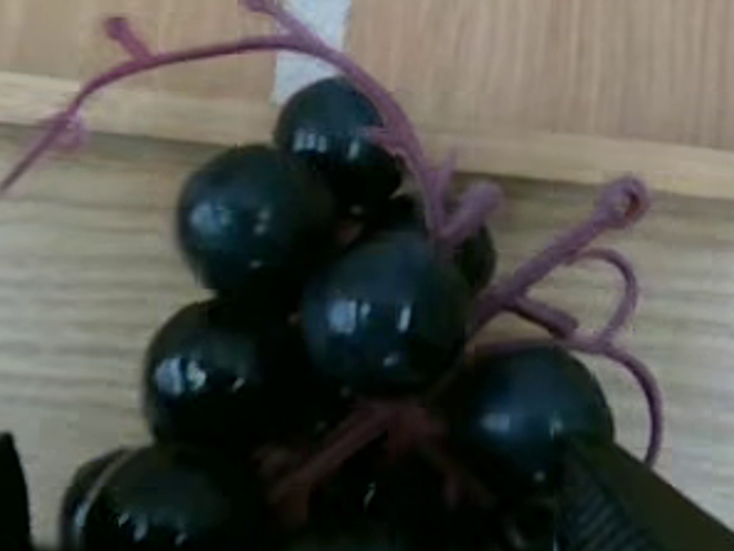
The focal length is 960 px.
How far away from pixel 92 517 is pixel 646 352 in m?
0.093

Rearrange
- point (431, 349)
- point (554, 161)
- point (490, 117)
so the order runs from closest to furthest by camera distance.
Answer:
point (431, 349), point (554, 161), point (490, 117)

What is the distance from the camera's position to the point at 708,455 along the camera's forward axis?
0.516ft

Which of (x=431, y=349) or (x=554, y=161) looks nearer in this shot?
(x=431, y=349)

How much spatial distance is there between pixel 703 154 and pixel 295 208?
7.0cm

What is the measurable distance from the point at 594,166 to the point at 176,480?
0.081 m

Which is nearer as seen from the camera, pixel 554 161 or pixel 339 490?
pixel 339 490

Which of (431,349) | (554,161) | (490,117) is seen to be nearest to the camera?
(431,349)

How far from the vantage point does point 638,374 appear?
15.9 cm

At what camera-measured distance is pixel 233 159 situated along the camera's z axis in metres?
0.124

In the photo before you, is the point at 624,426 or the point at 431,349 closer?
the point at 431,349

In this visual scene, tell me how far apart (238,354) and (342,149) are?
0.030 meters

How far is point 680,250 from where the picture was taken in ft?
0.530

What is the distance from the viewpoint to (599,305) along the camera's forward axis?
161 mm

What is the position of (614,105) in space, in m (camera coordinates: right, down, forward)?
(0.046, -0.032, 0.174)

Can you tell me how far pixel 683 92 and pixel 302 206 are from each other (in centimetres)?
8.9

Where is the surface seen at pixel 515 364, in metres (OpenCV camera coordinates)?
(0.019, 0.011, 0.122)

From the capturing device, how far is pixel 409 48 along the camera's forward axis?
0.582ft

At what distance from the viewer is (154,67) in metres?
0.179

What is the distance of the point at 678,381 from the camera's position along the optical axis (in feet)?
0.521

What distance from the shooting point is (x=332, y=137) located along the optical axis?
4.99 inches

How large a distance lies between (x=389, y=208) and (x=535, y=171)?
0.032 meters

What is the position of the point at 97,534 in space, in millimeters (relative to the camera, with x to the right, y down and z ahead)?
(-30, 29, 109)
